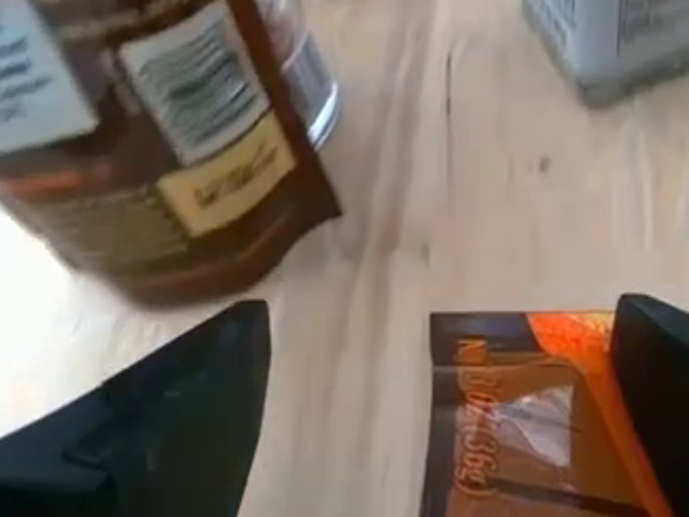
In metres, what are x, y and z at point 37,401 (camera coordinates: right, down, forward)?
(-0.056, 0.026, 0.131)

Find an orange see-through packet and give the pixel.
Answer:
[556,458]

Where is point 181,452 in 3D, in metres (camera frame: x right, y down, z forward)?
(-0.017, 0.020, 0.074)

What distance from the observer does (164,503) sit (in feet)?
0.231

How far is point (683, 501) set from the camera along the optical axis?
88 millimetres

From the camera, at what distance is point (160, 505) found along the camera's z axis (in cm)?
6.9

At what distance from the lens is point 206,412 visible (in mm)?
80

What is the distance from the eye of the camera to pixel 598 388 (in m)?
0.107

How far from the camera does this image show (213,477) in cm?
8.4

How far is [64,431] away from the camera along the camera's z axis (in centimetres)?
6.7

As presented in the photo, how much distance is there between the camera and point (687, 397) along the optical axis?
85mm
